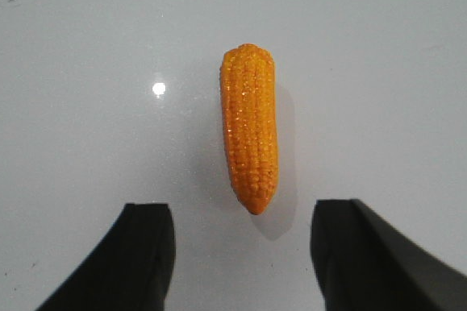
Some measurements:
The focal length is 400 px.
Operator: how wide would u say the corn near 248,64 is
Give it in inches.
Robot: 1.6
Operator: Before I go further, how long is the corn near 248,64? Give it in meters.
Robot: 0.135
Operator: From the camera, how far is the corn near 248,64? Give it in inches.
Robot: 12.4
